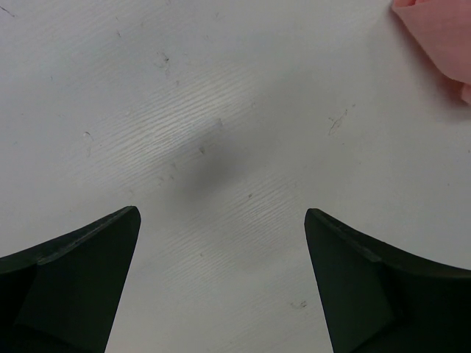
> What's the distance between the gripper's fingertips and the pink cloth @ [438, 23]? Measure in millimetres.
approximately 260 millimetres
